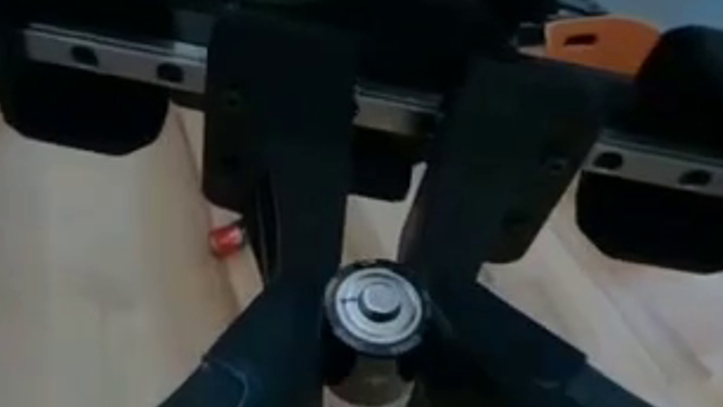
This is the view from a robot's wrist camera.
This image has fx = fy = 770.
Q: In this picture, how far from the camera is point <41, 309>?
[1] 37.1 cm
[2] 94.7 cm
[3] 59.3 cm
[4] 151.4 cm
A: 1
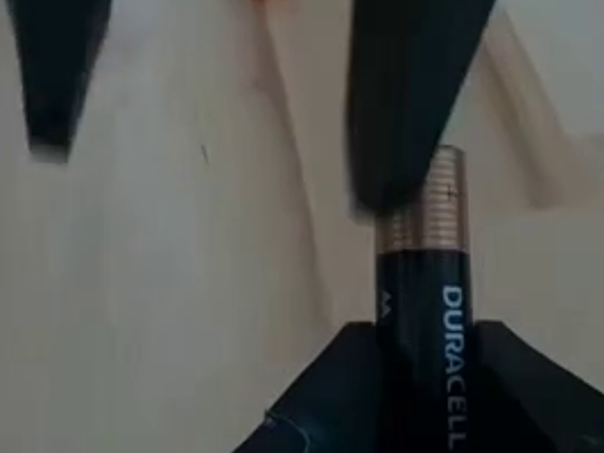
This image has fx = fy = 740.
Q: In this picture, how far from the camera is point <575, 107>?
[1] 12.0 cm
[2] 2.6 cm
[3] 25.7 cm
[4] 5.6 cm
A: 3
